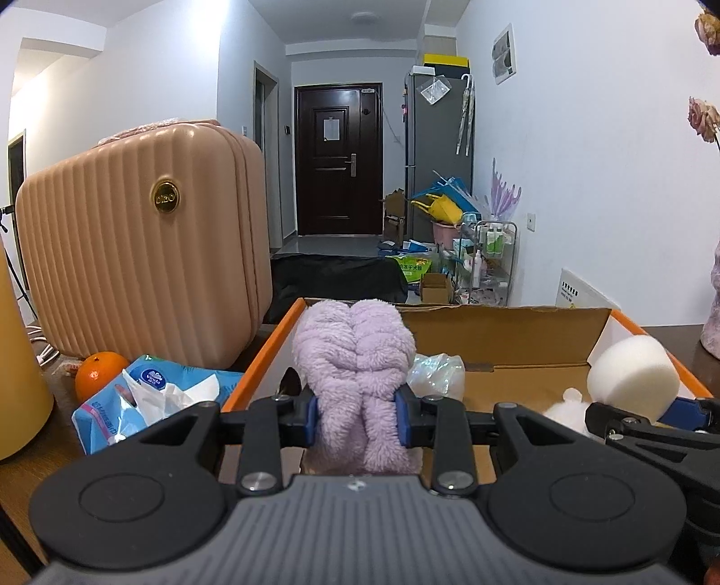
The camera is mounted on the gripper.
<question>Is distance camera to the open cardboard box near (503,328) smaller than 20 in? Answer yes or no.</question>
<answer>yes</answer>
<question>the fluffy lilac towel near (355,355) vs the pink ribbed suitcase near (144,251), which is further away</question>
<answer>the pink ribbed suitcase</answer>
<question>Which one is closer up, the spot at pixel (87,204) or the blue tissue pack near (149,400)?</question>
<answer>the blue tissue pack near (149,400)</answer>
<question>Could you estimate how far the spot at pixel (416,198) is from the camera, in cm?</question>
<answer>260.1 cm</answer>
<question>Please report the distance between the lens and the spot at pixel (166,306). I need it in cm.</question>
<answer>26.1 cm</answer>
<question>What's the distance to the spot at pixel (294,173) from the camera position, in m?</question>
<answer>4.319 m</answer>
